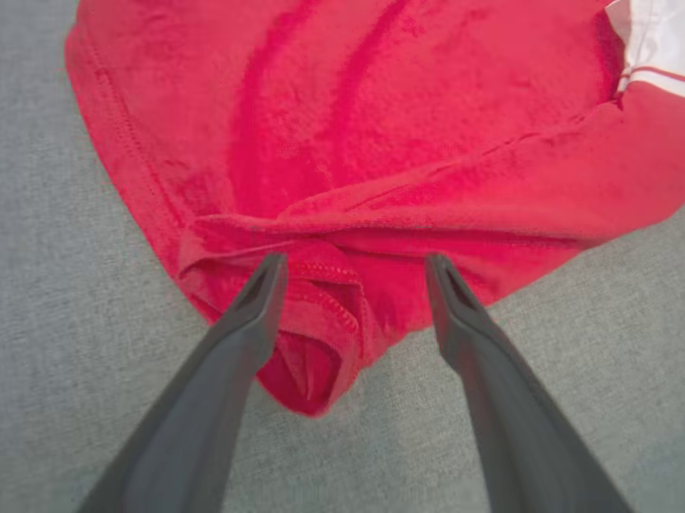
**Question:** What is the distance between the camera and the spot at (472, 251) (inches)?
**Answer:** around 6.2 in

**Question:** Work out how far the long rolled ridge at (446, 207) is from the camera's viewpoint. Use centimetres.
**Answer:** around 15.3 cm

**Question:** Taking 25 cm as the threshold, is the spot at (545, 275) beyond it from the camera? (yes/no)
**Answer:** no

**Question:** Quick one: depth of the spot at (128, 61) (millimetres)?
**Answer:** around 161 mm

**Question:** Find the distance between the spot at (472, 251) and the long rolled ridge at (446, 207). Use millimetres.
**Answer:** around 24 mm

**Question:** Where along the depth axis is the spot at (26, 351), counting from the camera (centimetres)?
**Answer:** around 13.2 cm

